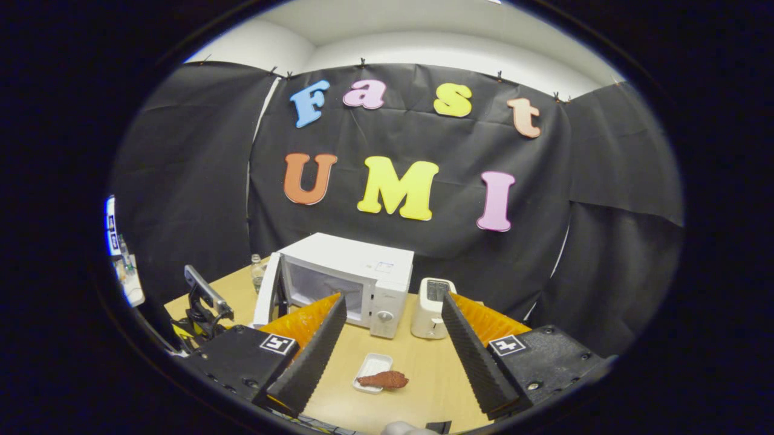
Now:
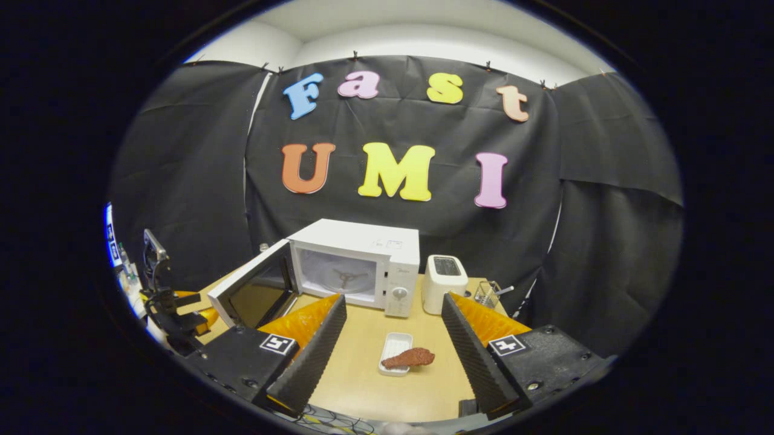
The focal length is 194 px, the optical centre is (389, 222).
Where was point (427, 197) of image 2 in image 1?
[427, 216]
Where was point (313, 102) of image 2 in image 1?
[318, 110]
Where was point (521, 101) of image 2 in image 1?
[533, 116]
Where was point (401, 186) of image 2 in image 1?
[401, 203]
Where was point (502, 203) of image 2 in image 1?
[506, 226]
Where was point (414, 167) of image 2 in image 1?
[416, 184]
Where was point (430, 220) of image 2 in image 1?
[428, 240]
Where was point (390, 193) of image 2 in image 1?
[390, 210]
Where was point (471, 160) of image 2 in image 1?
[477, 179]
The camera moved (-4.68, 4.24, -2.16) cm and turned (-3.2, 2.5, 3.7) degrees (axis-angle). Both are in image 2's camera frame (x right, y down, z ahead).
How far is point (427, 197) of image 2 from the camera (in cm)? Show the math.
In image 1: (427, 216)
Lens distortion: small
With the camera's turn undone = (427, 216) rotated by (3.2, -2.5, -3.7) degrees = (418, 203)
Parallax in x = 418 - 427 = -9 px, too small to triangulate
Depth by eye ≈ 91.0 cm
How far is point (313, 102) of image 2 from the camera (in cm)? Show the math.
In image 1: (318, 110)
Lens distortion: too large to triangulate
Depth by eye ≈ 82.3 cm
